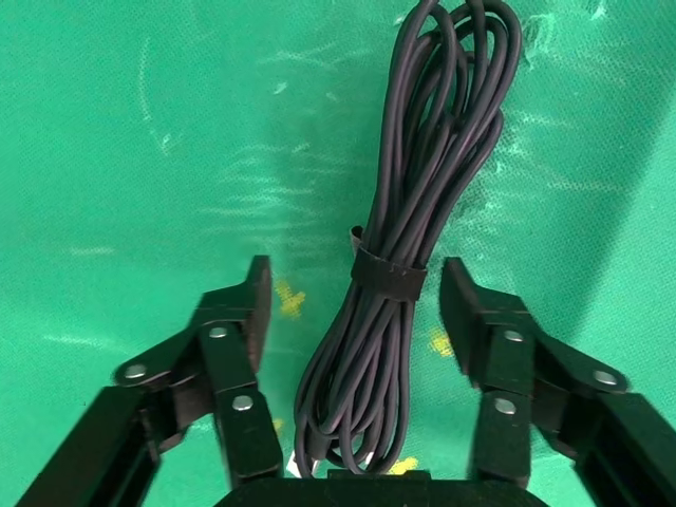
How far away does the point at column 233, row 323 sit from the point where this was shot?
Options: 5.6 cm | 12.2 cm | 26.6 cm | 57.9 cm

12.2 cm

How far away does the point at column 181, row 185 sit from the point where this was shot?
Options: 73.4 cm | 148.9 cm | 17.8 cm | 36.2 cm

17.8 cm

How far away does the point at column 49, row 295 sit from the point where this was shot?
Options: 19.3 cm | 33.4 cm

19.3 cm

